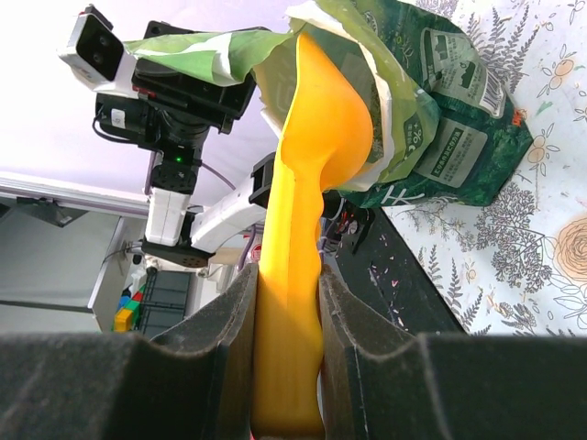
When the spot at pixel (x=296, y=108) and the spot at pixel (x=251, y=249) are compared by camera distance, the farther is the spot at pixel (x=251, y=249).
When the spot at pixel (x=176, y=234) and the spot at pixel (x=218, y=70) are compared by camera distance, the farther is the spot at pixel (x=176, y=234).
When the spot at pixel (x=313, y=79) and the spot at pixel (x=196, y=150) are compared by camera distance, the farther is the spot at pixel (x=196, y=150).
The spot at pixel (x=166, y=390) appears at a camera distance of five centimetres.
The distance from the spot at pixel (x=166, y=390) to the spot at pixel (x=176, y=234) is sixty centimetres.
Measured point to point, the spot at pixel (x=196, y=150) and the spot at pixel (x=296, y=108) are thirty-two centimetres apart.
